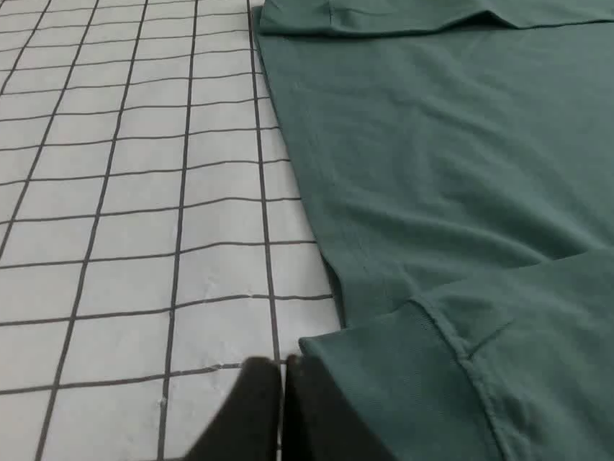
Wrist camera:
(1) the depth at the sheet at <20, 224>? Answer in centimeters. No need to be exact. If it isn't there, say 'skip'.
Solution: 35 cm.
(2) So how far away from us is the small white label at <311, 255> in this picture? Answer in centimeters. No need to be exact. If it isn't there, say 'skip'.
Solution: skip
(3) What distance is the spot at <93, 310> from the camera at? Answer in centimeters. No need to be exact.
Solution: 30 cm.
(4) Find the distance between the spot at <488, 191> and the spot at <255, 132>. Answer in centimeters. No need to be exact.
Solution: 15 cm.
